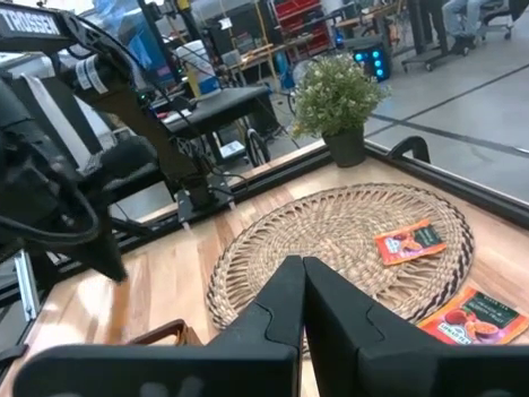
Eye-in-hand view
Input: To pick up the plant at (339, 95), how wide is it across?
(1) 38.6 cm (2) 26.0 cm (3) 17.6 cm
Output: 3
